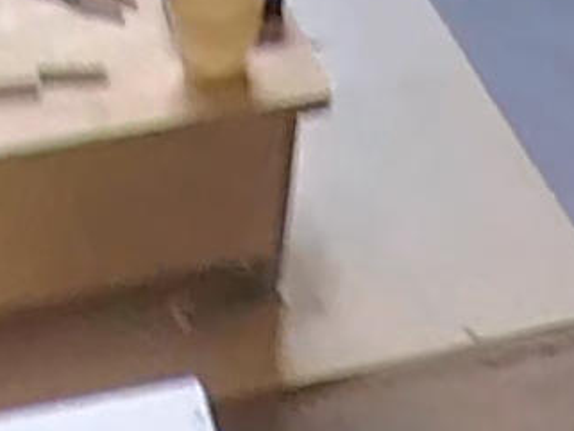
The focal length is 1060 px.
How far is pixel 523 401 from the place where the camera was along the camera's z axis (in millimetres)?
1780

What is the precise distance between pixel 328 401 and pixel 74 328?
1.399 ft

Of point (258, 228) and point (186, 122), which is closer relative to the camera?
point (186, 122)

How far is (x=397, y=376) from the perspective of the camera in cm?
175.0

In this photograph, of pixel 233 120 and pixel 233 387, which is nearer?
pixel 233 120

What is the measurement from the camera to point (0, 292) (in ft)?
5.368

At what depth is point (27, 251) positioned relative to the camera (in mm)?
1591

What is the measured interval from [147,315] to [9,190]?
325mm

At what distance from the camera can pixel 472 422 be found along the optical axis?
5.767ft

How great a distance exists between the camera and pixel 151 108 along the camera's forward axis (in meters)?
1.463

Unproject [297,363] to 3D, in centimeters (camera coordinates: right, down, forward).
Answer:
(1.8, 25.6, 183.3)

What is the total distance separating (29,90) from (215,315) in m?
0.510

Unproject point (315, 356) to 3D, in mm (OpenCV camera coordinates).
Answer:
(49, 243, 1833)

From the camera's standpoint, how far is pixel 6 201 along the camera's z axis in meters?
1.527

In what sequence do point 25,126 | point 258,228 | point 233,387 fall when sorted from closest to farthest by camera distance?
1. point 25,126
2. point 258,228
3. point 233,387

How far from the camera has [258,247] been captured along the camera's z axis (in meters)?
1.683

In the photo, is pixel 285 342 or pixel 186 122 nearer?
pixel 186 122

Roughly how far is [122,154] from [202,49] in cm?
18.7

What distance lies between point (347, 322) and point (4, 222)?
1.990ft

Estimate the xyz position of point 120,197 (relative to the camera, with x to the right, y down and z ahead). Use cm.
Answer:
(-24.4, -2.6, 155.1)

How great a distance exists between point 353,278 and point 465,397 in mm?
269

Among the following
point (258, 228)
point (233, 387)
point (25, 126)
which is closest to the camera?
point (25, 126)

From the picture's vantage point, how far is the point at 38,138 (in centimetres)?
146.0
